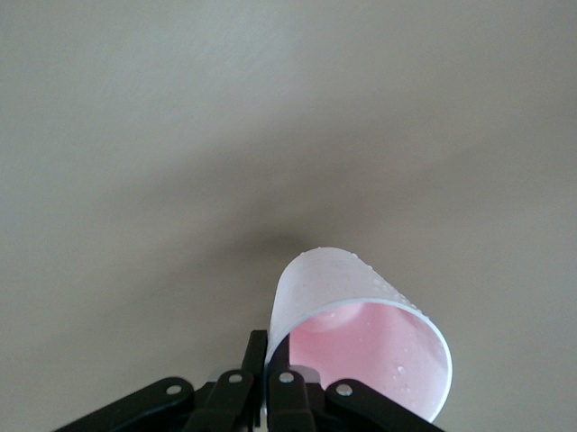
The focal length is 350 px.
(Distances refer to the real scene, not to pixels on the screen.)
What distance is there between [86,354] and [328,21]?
13.91 inches

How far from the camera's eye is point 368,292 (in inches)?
5.52

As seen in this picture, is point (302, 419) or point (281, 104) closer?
point (302, 419)

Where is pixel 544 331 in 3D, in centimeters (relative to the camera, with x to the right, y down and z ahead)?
(28.3, 12.5, 38.7)

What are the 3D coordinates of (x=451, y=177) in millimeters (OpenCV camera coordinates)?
(144, -38, 313)

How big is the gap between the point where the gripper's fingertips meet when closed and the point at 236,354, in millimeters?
195

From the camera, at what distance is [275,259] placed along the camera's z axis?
0.315 metres

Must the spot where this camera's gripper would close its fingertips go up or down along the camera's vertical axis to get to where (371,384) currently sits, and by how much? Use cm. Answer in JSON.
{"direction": "down", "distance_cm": 1.9}

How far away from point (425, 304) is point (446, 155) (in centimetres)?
15.1

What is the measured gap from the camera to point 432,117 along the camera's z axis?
0.961 ft

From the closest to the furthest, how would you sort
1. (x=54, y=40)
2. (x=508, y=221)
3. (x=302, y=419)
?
(x=302, y=419), (x=54, y=40), (x=508, y=221)

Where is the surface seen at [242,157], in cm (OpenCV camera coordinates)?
(-4.0, -5.1, 28.2)

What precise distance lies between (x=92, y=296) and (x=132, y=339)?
0.055 m

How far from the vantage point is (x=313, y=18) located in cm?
25.7

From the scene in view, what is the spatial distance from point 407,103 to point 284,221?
14.2 centimetres

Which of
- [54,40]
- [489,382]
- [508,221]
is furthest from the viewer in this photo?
[489,382]

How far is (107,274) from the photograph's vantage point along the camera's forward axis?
29.8 cm

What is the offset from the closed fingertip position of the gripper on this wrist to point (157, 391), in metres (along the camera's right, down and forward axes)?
(-0.031, -0.009, -0.057)

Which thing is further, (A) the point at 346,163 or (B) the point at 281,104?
(A) the point at 346,163

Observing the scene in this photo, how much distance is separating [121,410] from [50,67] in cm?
24.9

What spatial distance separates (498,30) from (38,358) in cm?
48.4

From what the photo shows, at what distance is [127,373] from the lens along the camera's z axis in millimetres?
331

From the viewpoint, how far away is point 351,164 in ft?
0.972

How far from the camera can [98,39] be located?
24.2 cm

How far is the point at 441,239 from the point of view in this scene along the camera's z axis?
33.2cm

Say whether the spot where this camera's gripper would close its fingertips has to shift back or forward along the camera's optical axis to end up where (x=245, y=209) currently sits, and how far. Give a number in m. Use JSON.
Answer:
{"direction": "forward", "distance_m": 0.132}

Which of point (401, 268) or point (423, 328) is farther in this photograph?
point (401, 268)
